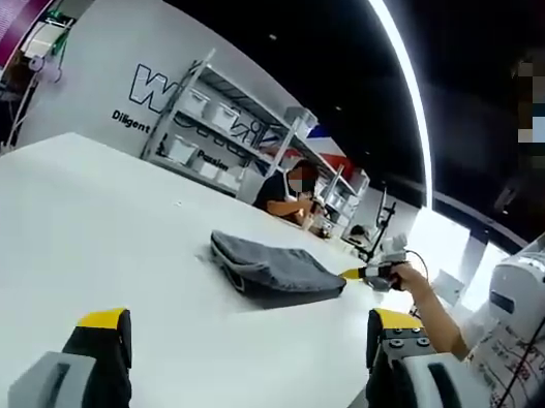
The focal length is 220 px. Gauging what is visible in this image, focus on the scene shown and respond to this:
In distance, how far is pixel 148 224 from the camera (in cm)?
34.2

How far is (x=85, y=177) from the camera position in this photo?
346 mm

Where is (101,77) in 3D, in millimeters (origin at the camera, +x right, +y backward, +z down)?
(-1869, -1562, -1461)

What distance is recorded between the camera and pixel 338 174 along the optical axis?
4358 mm

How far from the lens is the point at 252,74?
3029 millimetres

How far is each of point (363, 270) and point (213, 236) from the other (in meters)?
0.41

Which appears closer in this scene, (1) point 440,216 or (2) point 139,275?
(2) point 139,275

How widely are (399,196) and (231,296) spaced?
644.3cm

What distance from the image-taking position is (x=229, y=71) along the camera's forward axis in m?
2.69

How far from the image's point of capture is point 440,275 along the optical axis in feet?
13.98

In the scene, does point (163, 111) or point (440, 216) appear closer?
point (163, 111)

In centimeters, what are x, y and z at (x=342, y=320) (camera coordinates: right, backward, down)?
(14.1, -36.4, 22.4)

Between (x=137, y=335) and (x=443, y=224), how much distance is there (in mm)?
6613

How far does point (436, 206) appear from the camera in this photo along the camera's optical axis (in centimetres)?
475.4

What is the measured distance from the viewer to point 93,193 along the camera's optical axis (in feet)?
1.01

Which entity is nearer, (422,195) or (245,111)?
(245,111)

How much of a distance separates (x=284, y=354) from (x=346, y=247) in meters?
1.82
